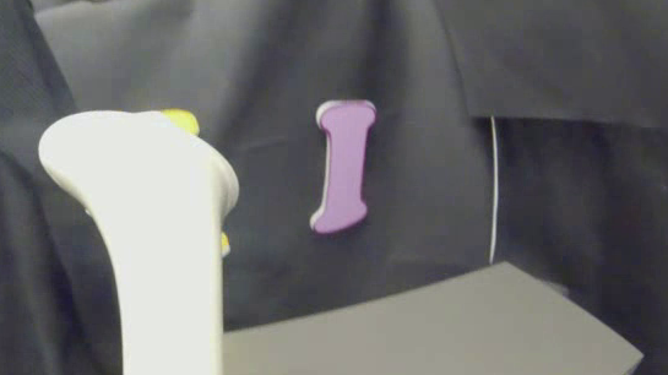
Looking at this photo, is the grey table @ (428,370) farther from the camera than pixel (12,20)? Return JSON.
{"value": true}
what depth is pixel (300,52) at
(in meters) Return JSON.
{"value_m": 0.740}
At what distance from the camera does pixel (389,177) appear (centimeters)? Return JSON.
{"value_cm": 87.2}
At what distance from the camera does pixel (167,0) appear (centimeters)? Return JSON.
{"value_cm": 62.0}
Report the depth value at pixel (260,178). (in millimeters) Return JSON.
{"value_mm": 750}
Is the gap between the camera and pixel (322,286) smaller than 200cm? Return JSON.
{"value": true}
